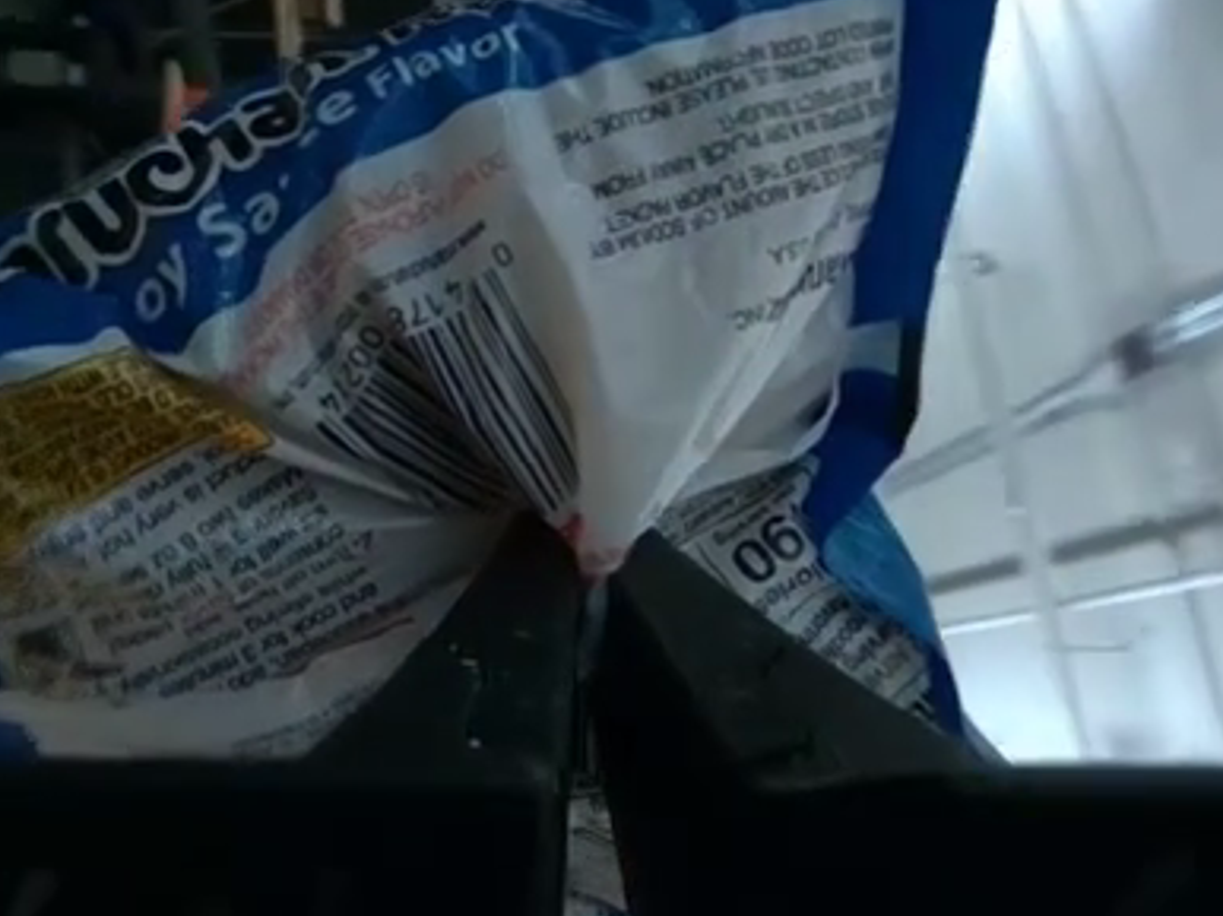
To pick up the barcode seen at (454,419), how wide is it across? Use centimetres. Approximately 1.9 cm
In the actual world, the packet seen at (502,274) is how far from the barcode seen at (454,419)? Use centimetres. Approximately 1.5 cm
